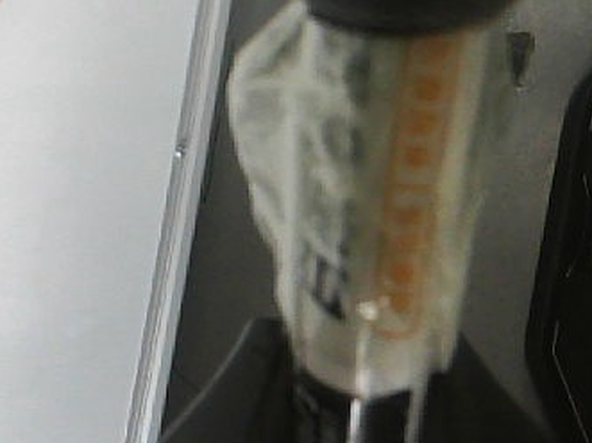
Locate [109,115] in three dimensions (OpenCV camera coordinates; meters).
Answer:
(-0.075, -0.043, 0.360)

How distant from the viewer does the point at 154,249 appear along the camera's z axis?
1.278ft

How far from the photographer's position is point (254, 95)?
88mm

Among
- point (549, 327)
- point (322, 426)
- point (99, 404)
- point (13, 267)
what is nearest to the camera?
point (322, 426)

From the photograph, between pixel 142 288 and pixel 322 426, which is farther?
pixel 142 288

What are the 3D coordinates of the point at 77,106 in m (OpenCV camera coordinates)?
(-0.084, -0.045, 0.347)

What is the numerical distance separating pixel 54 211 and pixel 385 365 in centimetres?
27.1

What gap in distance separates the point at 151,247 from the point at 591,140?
0.65 metres

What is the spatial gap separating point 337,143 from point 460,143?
11 millimetres

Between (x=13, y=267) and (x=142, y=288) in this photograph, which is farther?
(x=142, y=288)

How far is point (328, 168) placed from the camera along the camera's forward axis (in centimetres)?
8.1

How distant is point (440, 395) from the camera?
0.326ft

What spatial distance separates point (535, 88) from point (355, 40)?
1.00m

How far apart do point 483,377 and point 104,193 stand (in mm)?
282

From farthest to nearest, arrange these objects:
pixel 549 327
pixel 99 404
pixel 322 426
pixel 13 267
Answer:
pixel 549 327 → pixel 99 404 → pixel 13 267 → pixel 322 426

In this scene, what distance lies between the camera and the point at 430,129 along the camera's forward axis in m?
0.08

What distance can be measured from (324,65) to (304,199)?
1.6cm

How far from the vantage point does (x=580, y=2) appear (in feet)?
3.31

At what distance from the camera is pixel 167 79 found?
0.38 meters

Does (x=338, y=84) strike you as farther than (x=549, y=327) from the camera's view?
No

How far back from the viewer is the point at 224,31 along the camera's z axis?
0.40 m

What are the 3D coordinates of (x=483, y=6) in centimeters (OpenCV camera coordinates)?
(1.5, -1.7, 6.9)

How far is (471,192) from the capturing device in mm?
91
